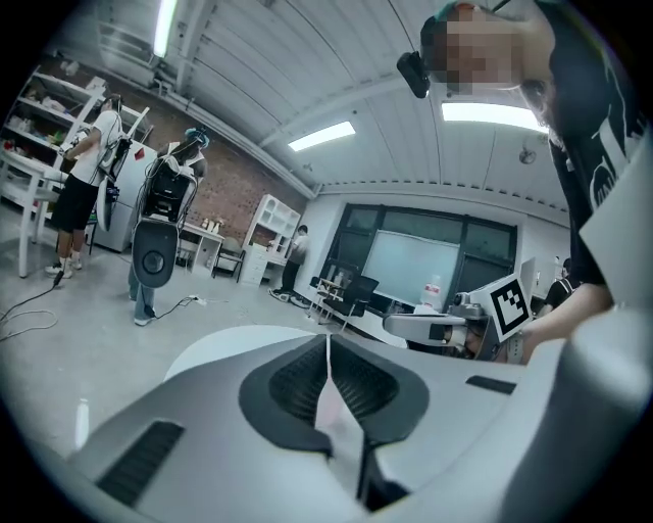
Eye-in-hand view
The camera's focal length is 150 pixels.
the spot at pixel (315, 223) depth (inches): 148.6
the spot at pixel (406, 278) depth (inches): 104.0
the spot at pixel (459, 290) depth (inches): 81.3
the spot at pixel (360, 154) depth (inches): 91.3
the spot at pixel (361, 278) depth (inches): 98.8
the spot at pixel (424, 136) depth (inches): 57.9
